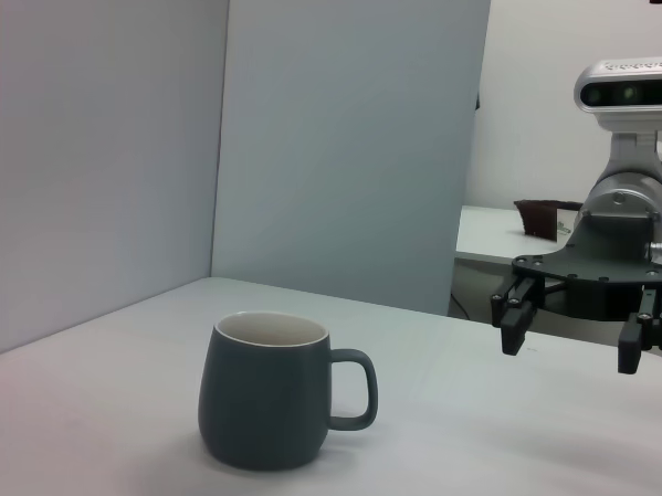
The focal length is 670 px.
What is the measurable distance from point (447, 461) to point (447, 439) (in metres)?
0.038

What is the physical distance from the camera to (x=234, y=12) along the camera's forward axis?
895mm

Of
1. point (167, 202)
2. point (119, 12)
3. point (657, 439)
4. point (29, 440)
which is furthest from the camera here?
point (167, 202)

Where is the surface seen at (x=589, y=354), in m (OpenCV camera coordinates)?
(0.293, 0.120, 0.776)

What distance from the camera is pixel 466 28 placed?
960 millimetres

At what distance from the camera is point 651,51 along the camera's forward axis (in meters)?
2.022

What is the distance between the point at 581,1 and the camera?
81.32 inches

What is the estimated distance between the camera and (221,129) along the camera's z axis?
3.037 feet

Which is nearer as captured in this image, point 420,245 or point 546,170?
point 420,245

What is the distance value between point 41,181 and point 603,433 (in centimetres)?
53.8

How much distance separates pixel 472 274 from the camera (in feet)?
5.322

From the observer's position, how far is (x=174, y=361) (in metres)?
0.632

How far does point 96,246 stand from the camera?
70.9 centimetres

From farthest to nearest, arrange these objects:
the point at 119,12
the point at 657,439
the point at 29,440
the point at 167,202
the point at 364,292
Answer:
the point at 364,292 → the point at 167,202 → the point at 119,12 → the point at 657,439 → the point at 29,440

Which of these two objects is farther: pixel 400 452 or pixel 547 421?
pixel 547 421

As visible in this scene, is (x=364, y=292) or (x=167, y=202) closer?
(x=167, y=202)

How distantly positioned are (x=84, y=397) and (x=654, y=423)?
481mm

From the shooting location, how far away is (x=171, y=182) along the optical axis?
2.716 ft

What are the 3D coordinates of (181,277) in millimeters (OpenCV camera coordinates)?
(-197, 40, 888)

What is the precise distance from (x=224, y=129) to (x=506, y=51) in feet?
4.858

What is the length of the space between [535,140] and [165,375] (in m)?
1.826

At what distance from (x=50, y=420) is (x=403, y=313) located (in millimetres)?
493

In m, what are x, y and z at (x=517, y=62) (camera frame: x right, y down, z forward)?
(0.588, -0.586, 2.144)
